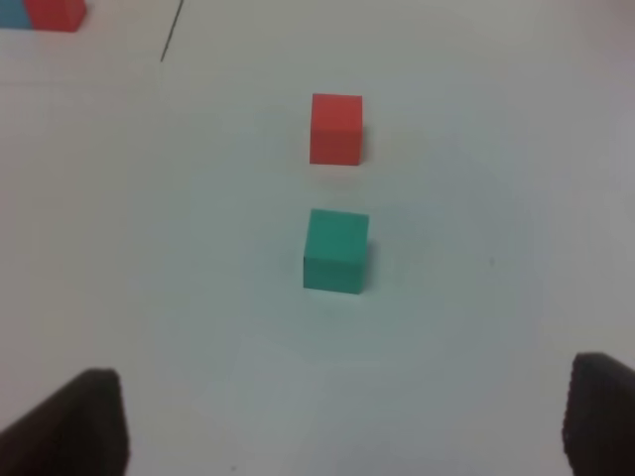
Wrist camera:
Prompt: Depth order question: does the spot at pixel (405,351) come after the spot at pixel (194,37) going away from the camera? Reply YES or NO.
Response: NO.

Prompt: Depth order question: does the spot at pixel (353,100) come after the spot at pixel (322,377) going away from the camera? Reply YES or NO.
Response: YES.

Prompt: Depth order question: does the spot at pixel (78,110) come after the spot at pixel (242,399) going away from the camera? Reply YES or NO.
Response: YES.

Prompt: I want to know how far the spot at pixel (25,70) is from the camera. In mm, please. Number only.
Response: 545

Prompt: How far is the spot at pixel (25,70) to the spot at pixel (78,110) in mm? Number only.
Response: 77

